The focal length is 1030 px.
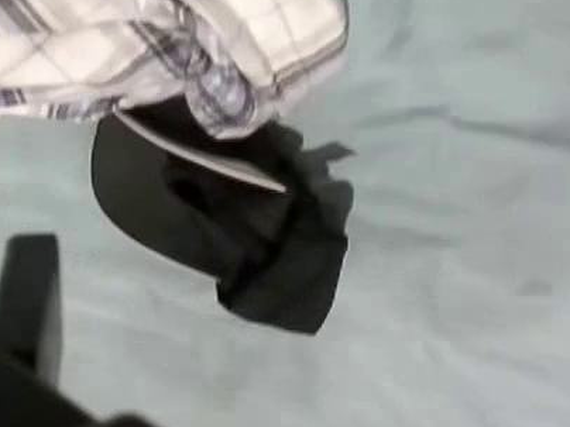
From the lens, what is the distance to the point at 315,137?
732 millimetres

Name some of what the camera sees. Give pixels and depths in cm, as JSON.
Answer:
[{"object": "black cap", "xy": [287, 272], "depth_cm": 72.2}]

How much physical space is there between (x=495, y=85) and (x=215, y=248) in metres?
0.228

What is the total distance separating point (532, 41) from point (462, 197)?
138 mm

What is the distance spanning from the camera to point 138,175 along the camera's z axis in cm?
75.7

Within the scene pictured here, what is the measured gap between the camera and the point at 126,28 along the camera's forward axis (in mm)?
605

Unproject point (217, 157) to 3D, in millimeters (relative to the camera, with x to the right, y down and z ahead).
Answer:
(-46, -38, 690)

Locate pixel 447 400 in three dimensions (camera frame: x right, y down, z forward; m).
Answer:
(0.135, 0.159, 0.911)

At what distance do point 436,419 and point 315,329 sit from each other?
0.224m

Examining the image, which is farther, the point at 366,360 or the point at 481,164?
the point at 366,360

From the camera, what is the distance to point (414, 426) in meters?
0.940

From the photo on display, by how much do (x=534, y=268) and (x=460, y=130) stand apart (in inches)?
5.50

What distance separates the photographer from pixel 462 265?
80.1 cm

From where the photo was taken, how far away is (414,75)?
687mm

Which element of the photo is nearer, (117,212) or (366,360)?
(117,212)

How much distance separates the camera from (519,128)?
0.707 meters

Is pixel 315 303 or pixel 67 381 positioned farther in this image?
pixel 67 381

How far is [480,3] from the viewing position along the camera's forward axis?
0.644m
